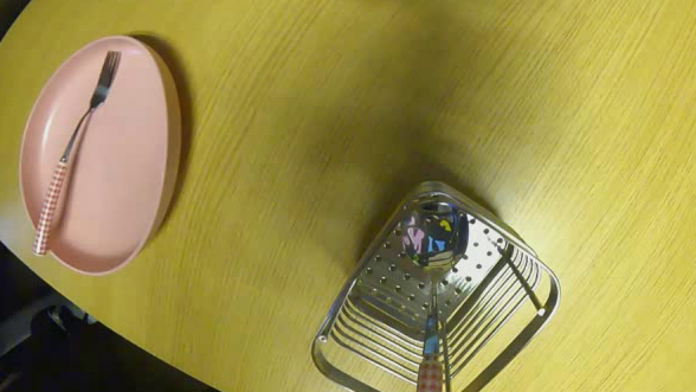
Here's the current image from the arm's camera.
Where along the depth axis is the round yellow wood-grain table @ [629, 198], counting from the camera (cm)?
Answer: 21 cm
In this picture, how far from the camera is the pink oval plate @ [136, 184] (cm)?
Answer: 28 cm
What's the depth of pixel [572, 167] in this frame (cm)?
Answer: 22 cm
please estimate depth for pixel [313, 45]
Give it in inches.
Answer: 10 in
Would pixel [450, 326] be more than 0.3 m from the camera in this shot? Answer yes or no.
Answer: No
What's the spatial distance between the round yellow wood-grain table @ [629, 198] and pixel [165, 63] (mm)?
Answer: 365 mm
